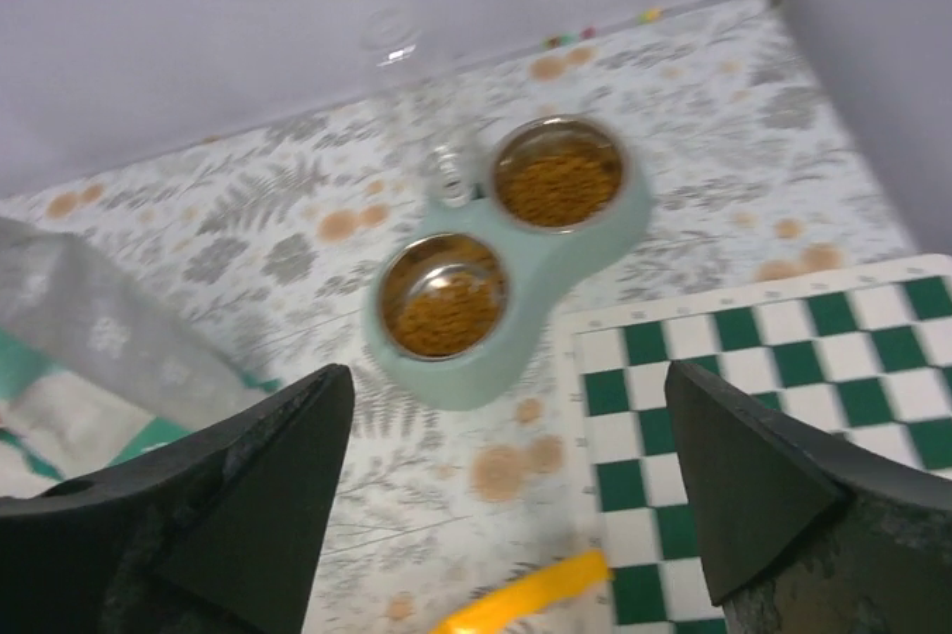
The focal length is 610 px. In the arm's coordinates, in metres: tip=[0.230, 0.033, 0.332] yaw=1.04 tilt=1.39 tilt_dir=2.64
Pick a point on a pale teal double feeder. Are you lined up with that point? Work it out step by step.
Pale teal double feeder: at (466, 378)
Spot straight below the gripper: (604, 551)
Gap right in the image ≈ -0.096 m
Gap up in the image ≈ 0.127 m
Image right, in the arm's axes = (cos(yaw), sin(yaw)) = (cos(1.04), sin(1.04)) = (0.506, 0.862)
Image up, in the arm's axes = (-sin(yaw), cos(yaw)) = (-0.862, 0.506)
Move = gap right · image right + gap up · image up = -0.096 · (0.506, 0.862) + 0.127 · (-0.862, 0.506) = (-0.158, -0.018) m
Target = tip + move = (0.230, 0.033) + (-0.158, -0.018) = (0.072, 0.015) m
Length of the move = √((-0.158)² + (-0.018)²) = 0.159 m
Lined up (within 0.02 m)? 0.159 ≥ 0.02, so no
